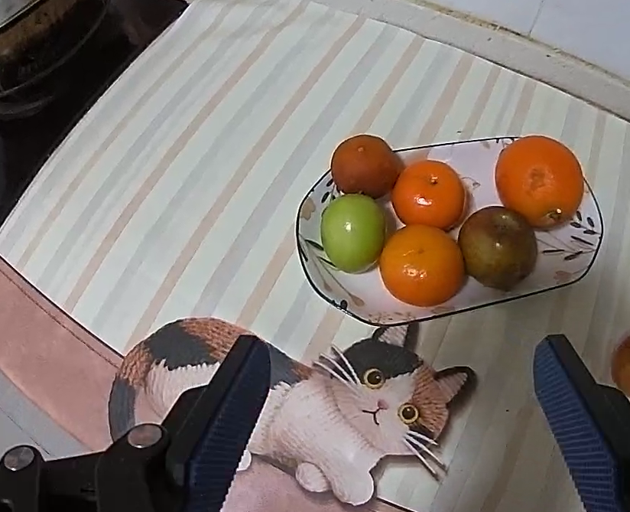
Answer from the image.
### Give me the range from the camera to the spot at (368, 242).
35.8 cm

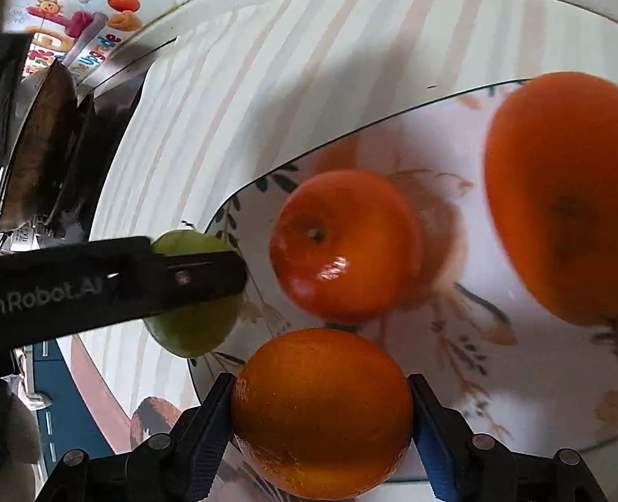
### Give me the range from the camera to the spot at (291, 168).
16.0 cm

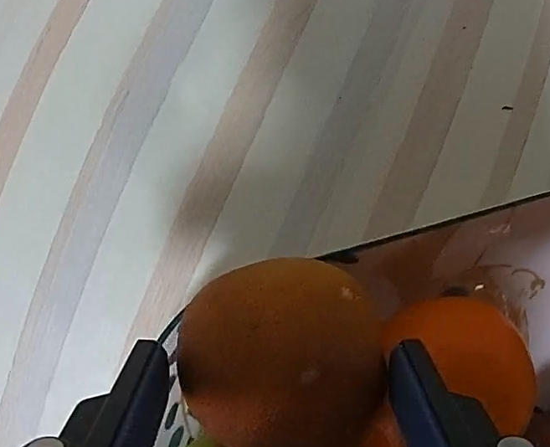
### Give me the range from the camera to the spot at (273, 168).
18.1 cm

